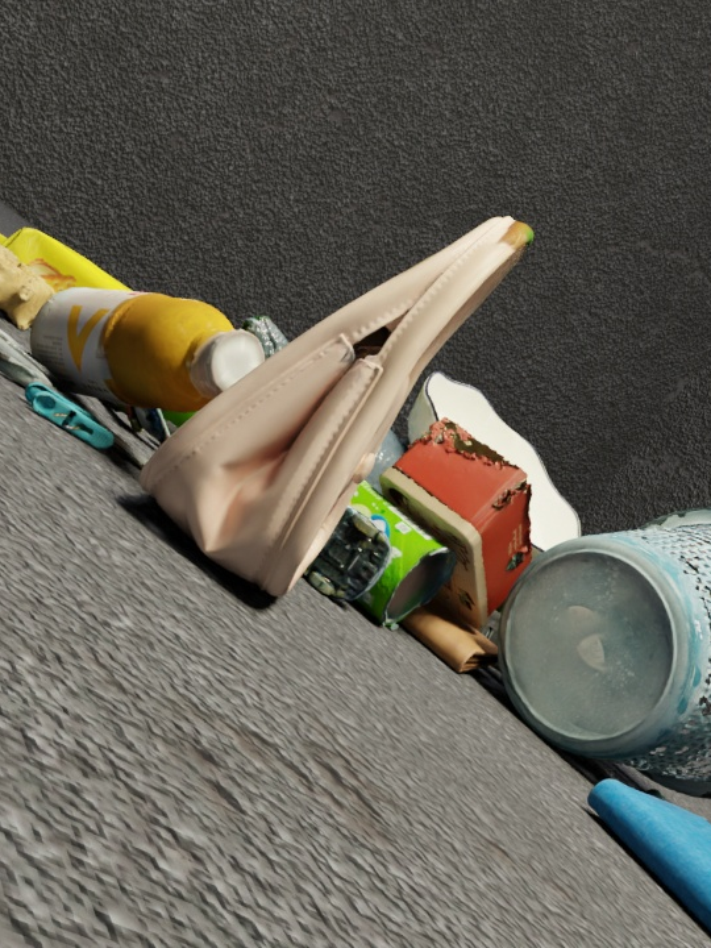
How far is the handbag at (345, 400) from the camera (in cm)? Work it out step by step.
Edges: (492, 218), (243, 579)
Real size ≈ 23.4 cm
Size in pixels = √((492 − 243)² + (579 − 218)²) = 439 px
Focal length ≈ 1210 px
Distance from the camera = focal length × real size / size in pixels = 1210 × 23.4 / 439 = 64.5 cm
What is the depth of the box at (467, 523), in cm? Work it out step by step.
Edges: (381, 474), (522, 572)
Real size ≈ 12.4 cm
Size in pixels = √((522 − 381)² + (572 − 474)²) = 172 px
Distance from the camera = focal length × real size / size in pixels = 1210 × 12.4 / 172 = 87.2 cm
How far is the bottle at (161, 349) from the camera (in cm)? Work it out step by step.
Edges: (30, 331), (264, 359)
Real size ≈ 13.9 cm
Size in pixels = √((264 − 30)² + (359 − 331)²) = 236 px
Distance from the camera = focal length × real size / size in pixels = 1210 × 13.9 / 236 = 71.3 cm
